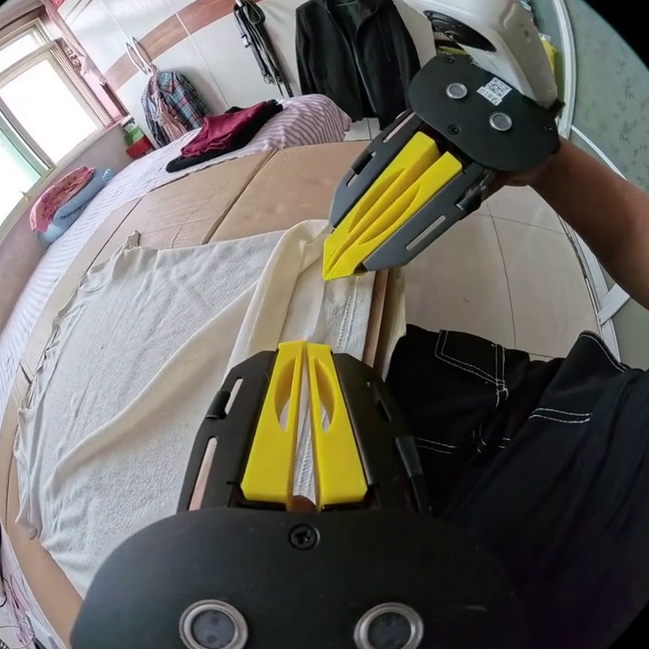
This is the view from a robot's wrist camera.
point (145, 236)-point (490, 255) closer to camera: Point (145, 236).
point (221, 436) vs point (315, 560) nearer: Point (315, 560).
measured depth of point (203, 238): 16.1 inches.
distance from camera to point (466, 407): 8.5 inches.
